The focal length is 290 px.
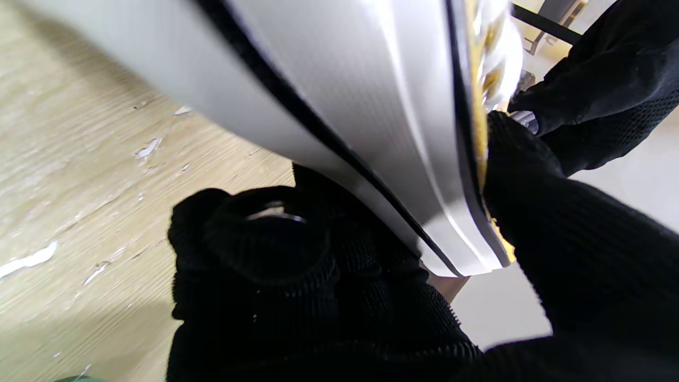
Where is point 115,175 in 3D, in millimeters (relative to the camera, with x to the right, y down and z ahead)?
(-116, -6, 145)

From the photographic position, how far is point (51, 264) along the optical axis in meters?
0.14

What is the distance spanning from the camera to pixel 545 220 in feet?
0.21

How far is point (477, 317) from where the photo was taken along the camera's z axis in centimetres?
45.6

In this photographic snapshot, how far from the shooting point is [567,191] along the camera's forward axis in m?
0.07

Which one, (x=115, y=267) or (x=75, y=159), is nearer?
(x=75, y=159)

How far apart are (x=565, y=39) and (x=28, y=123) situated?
1.448ft

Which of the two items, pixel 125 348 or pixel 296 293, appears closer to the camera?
pixel 296 293

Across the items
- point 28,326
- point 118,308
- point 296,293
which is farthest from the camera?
point 118,308

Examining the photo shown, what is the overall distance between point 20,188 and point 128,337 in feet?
0.56

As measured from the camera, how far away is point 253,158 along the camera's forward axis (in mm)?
222

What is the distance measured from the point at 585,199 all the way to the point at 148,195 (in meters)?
0.20

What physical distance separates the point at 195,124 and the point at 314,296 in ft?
0.44

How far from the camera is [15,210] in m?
0.12

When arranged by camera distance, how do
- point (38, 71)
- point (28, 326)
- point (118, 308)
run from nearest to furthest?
point (38, 71), point (28, 326), point (118, 308)

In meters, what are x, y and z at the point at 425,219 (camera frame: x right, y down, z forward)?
(0.024, 0.009, 0.088)

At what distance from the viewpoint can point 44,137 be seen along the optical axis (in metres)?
0.11

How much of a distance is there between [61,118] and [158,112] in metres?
0.04

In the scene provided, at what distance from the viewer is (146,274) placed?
0.20m

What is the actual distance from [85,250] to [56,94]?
90 mm

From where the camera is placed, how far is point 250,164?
0.22 m

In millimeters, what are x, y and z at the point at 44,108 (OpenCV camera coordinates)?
(-114, -30, 107)

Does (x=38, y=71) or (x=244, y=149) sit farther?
(x=244, y=149)
